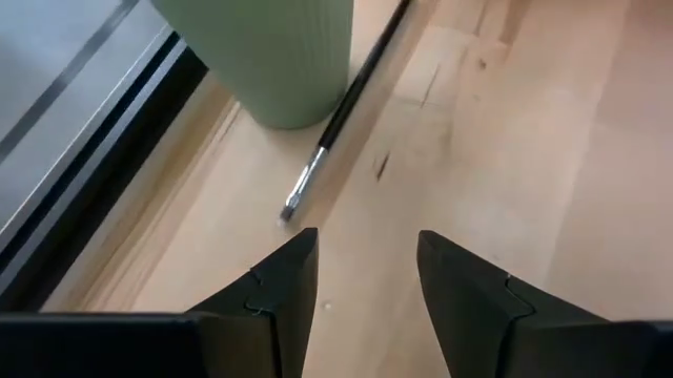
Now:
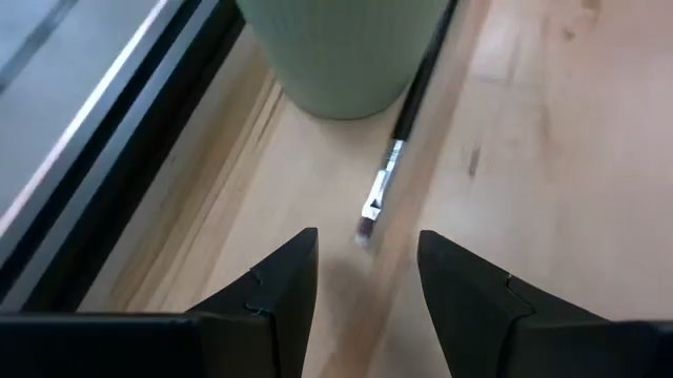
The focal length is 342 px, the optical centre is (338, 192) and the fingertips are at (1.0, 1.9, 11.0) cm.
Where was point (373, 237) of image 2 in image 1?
[292, 221]
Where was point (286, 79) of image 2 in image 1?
[240, 97]
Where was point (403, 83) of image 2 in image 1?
[334, 101]
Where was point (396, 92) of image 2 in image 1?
[329, 108]
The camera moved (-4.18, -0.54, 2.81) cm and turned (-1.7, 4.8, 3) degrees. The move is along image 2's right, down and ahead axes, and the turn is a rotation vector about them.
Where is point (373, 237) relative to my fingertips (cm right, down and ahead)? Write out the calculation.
Same point in image 1: (292, 221)
Lens distortion: small
Without the rotation = (292, 221) rotated by (1.7, -4.8, -3) degrees = (264, 214)
Parallax in x = 264 - 373 = -109 px
Pixels from centre = 264 - 338 = -74 px
Depth = (focal length × move right - pixels from centre × move ahead) / parallax = (342 × (-4.18) - (-74) × 2.81) / (-109) = (-1429.56 - (-207.94)) / (-109) = -1221.62 / (-109) = 11.2 cm
Right of the camera = (x - centre x) × depth / focal length = (373 - 338) × 11.2 / 342 = 1.1 cm
Down from the camera = (y - centre y) × depth / focal length = (237 - 192) × 11.2 / 342 = 1.5 cm
Offset = (right, down, depth) - fingertips = (1.1, 1.5, 11.2) - (1.0, 1.9, 11.0) = (0.1, -0.4, 0.2) cm
Between the fingers? yes
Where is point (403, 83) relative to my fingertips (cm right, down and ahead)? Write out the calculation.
Same point in image 1: (334, 101)
Lens distortion: small
Without the rotation = (334, 101) rotated by (1.7, -4.8, -3) degrees = (300, 91)
Parallax in x = 300 - 403 = -103 px
Pixels from centre = 300 - 338 = -38 px
Depth = (focal length × move right - pixels from centre × move ahead) / parallax = (342 × (-4.18) - (-38) × 2.81) / (-103) = (-1429.56 - (-106.78)) / (-103) = -1322.78 / (-103) = 12.8 cm
Right of the camera = (x - centre x) × depth / focal length = (403 - 338) × 12.8 / 342 = 2.4 cm
Down from the camera = (y - centre y) × depth / focal length = (83 - 192) × 12.8 / 342 = -4.1 cm
Offset = (right, down, depth) - fingertips = (2.4, -4.1, 12.8) - (1.0, 1.9, 11.0) = (1.4, -6.0, 1.8) cm
Between the fingers? no
